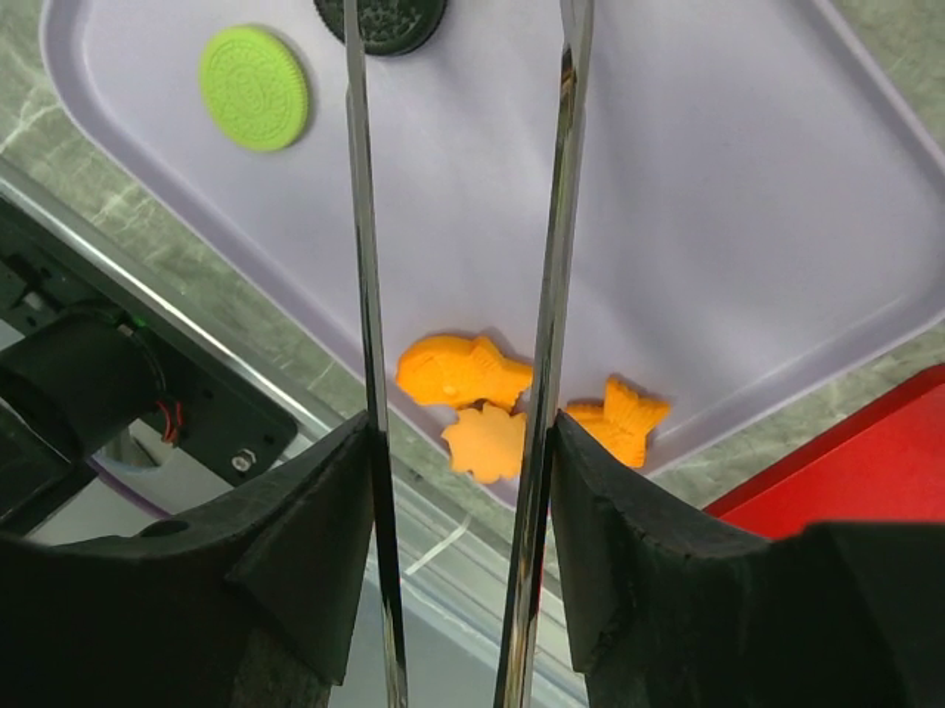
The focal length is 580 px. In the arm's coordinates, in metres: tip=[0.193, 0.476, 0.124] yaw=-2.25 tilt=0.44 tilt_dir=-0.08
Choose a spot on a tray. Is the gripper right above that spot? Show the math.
Tray: at (739, 221)
Spot straight below the gripper: (538, 276)
Gap right in the image ≈ 0.071 m
Gap up in the image ≈ 0.028 m
Image right, in the arm's axes = (cos(yaw), sin(yaw)) = (cos(-2.25), sin(-2.25)) = (-0.628, -0.778)
Image up, in the arm's axes = (-sin(yaw), cos(yaw)) = (0.778, -0.628)
Move = gap right * image right + gap up * image up = 0.071 * (-0.628, -0.778) + 0.028 * (0.778, -0.628) = (-0.023, -0.073) m
Goal = tip + move = (0.193, 0.476) + (-0.023, -0.073) = (0.170, 0.403) m
Length of the move = sqrt((-0.023)^2 + (-0.073)^2) = 0.077 m
Lined up (within 0.02 m)? 0.077 >= 0.02, so no
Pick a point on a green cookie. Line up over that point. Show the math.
Green cookie: at (254, 86)
Spot straight below the gripper: (538, 276)
Gap right in the image ≈ -0.109 m
Gap up in the image ≈ 0.069 m
Image right, in the arm's axes = (cos(yaw), sin(yaw)) = (cos(-2.25), sin(-2.25)) = (-0.628, -0.778)
Image up, in the arm's axes = (-sin(yaw), cos(yaw)) = (0.778, -0.628)
Move = gap right * image right + gap up * image up = -0.109 * (-0.628, -0.778) + 0.069 * (0.778, -0.628) = (0.122, 0.041) m
Goal = tip + move = (0.193, 0.476) + (0.122, 0.041) = (0.315, 0.517) m
Length of the move = sqrt(0.122^2 + 0.041^2) = 0.129 m
Lined up already (within 0.02 m)? 0.129 >= 0.02, so no
